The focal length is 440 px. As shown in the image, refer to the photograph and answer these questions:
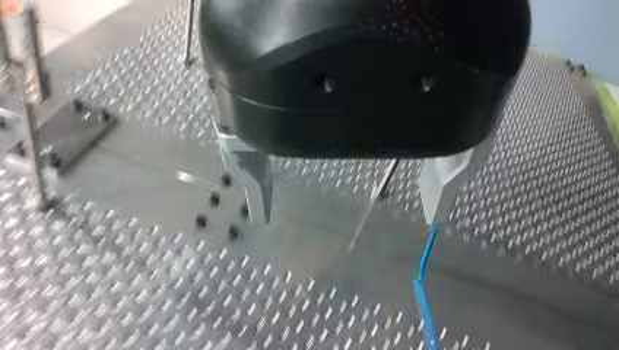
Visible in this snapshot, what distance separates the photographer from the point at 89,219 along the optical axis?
0.370 meters

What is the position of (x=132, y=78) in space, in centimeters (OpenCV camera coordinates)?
(-21.3, -13.0, 52.0)

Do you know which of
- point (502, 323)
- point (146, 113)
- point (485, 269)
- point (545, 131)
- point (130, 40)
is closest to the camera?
point (502, 323)

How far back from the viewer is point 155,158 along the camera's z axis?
1.452 feet

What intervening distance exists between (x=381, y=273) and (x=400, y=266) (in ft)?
0.079

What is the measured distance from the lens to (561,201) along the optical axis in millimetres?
573

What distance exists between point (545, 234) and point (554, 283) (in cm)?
7.3

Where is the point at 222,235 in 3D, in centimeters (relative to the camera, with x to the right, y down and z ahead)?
(-8.2, 4.2, 39.5)

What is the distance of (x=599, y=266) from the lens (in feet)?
1.645

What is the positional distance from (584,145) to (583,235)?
232 mm

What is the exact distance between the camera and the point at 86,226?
36.5cm

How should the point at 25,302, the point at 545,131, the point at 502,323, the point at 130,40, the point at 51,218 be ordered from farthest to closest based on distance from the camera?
the point at 545,131 > the point at 130,40 > the point at 502,323 > the point at 51,218 > the point at 25,302

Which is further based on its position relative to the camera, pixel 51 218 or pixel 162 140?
pixel 162 140

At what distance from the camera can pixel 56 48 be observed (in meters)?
0.521

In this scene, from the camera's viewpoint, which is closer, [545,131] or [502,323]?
[502,323]

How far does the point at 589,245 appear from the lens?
0.524 meters

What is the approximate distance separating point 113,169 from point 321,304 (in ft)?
0.753

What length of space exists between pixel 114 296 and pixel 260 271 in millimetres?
113

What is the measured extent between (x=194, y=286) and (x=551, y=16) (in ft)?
3.192

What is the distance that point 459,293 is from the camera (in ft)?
1.379

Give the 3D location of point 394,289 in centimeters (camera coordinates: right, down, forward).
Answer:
(7.3, 9.2, 40.4)

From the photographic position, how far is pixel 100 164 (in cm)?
41.6

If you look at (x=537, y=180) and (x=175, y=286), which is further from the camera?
(x=537, y=180)
